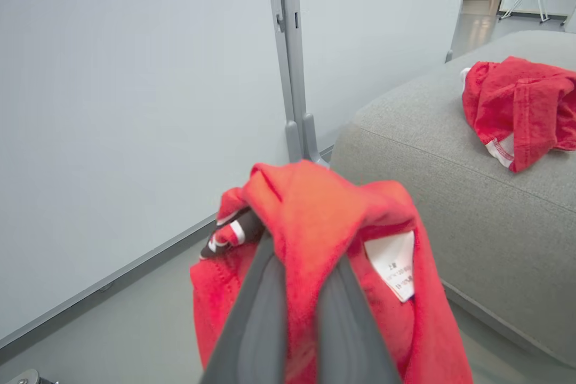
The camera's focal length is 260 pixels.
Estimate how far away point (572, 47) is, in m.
0.679
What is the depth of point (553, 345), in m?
0.348
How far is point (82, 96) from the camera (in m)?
0.417
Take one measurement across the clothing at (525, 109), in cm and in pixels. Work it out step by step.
Actual span: about 14.9 cm
Edge pixels: (511, 170), (536, 63)
Span in the image = sqrt((536 - 511)^2 + (170 - 63)^2) = 110 px
